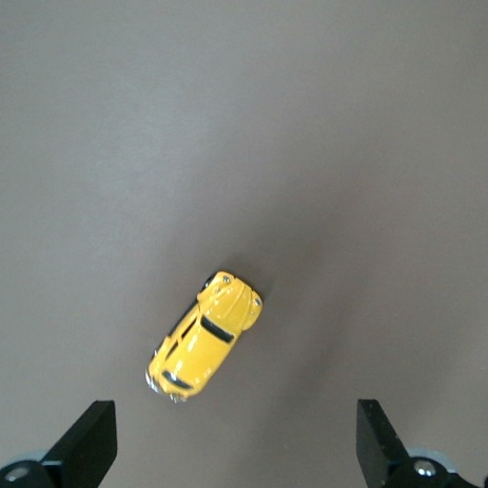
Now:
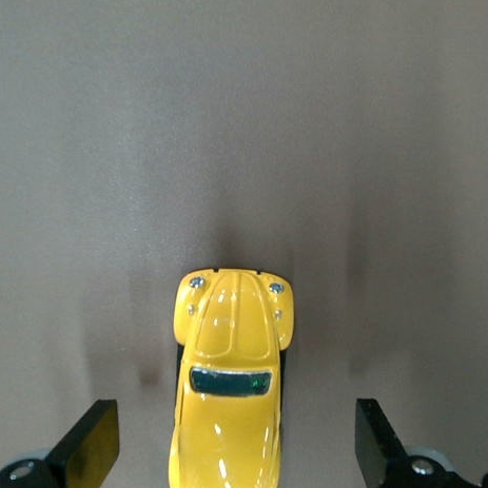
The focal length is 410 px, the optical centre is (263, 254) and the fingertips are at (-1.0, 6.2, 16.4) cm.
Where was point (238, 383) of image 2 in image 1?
[220, 333]
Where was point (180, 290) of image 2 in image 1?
[215, 278]
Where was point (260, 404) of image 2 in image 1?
[224, 347]
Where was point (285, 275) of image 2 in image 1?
[263, 296]
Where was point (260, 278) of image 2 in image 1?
[252, 293]
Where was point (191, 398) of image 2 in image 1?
[196, 327]
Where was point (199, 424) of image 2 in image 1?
[194, 340]
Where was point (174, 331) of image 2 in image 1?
[199, 294]
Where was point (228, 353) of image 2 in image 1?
[222, 318]
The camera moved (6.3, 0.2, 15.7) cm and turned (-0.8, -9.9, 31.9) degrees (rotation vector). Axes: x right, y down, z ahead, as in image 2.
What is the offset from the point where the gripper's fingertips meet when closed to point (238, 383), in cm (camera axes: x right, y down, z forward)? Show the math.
Match in image 1: (220, 333)
Lens distortion: small
Without the rotation = (220, 333) rotated by (0.8, 9.9, -31.9) degrees = (334, 319)
Shift in x = 334 - 238 = 96 px
Pixels from centre = 334 - 263 = 71 px
Depth = (focal length * move right - pixels from centre * move ahead) / shift = (410 * 6.3 - 71 * 15.7) / 96 = (2583 - 1114.7) / 96 = 1468.3 / 96 = 15.3 cm
Right of the camera = (x - centre x) * depth / focal length = (238 - 263) * 15.3 / 410 = -0.9 cm
Down from the camera = (y - centre y) * depth / focal length = (383 - 254) * 15.3 / 410 = 4.8 cm
Offset = (right, down, depth) - fingertips = (-0.9, 4.8, 15.3) - (-1.0, 6.2, 16.4) = (0.1, -1.4, -1.1) cm
Would the fingertips close on that exact spot? maybe
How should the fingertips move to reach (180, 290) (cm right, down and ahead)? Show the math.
Match in image 1: (215, 278)
Lens distortion: small
Without the rotation = (215, 278) rotated by (0.8, 9.9, -31.9) degrees = (301, 275)
Shift in x = 301 - 180 = 121 px
Pixels from centre = 301 - 263 = 38 px
Depth = (focal length * move right - pixels from centre * move ahead) / shift = (410 * 6.3 - 38 * 15.7) / 121 = (2583 - 596.6) / 121 = 1986.4 / 121 = 16.4 cm
Right of the camera = (x - centre x) * depth / focal length = (180 - 263) * 16.4 / 410 = -3.3 cm
Down from the camera = (y - centre y) * depth / focal length = (290 - 254) * 16.4 / 410 = 1.4 cm
Offset = (right, down, depth) - fingertips = (-3.3, 1.4, 16.4) - (-1.0, 6.2, 16.4) = (-2.3, -4.8, 0.0) cm
Would the fingertips close on that exact spot? no
